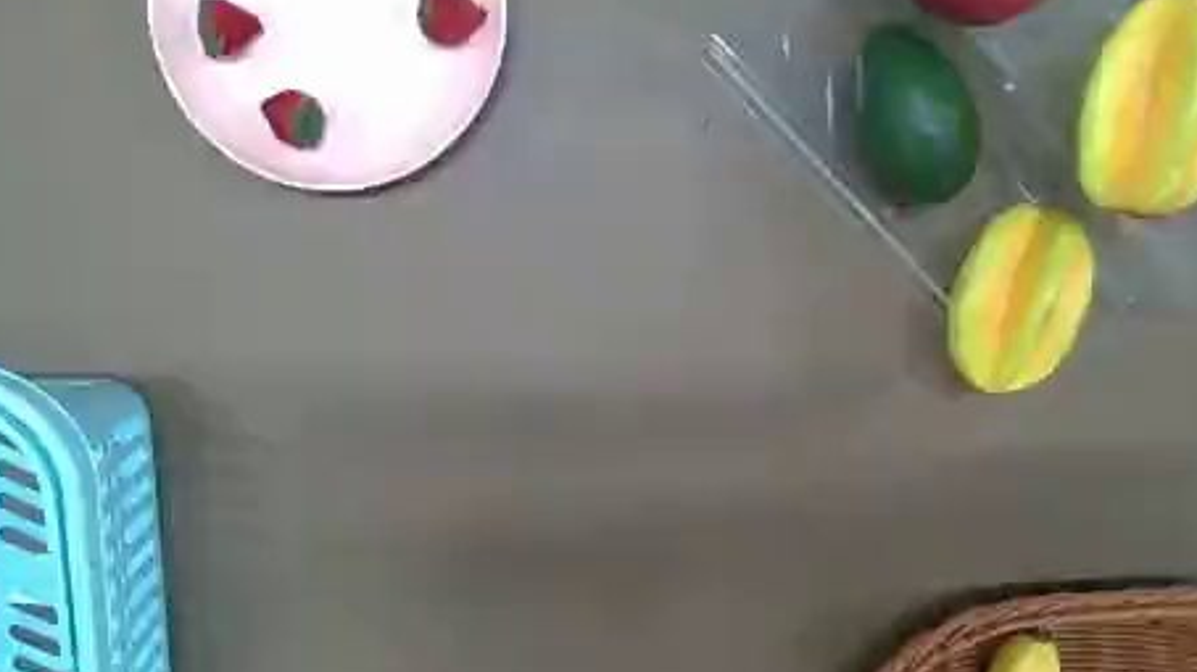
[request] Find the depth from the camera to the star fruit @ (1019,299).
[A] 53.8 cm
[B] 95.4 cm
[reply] [A]
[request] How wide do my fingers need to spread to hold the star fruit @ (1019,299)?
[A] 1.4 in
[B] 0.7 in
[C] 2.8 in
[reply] [C]
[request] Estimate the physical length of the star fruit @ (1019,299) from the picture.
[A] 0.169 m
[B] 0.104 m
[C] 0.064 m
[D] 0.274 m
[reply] [B]
